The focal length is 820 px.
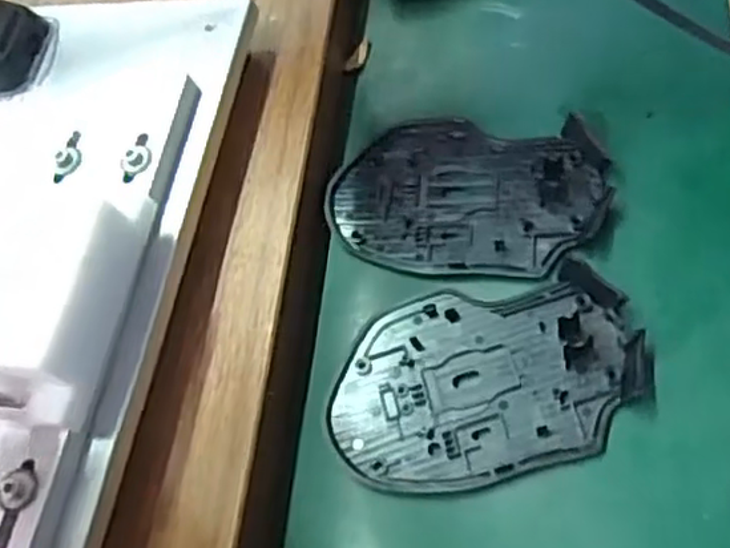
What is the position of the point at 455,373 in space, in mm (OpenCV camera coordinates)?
(36, 37, 312)

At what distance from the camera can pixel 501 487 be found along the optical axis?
0.964ft

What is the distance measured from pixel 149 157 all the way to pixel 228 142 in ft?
0.143

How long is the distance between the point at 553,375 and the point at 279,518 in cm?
11.1

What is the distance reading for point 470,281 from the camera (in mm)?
326

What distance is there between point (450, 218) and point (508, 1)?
12.6 centimetres

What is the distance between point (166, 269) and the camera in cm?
31.6

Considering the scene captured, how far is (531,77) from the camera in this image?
14.36 inches

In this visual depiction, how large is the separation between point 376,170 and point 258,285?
0.076 metres

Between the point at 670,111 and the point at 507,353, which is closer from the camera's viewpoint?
the point at 507,353

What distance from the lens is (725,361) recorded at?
0.293m

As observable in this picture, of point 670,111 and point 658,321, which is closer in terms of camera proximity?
point 658,321

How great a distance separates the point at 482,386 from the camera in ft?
1.009

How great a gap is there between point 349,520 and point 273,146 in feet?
0.501

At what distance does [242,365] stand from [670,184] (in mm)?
188

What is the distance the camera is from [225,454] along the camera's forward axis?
0.300 meters

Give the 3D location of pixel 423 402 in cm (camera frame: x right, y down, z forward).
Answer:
(2.3, 4.7, 31.0)

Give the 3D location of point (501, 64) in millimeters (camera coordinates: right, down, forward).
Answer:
(65, -99, 373)

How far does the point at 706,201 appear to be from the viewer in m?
0.323

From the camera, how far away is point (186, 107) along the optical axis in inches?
13.13
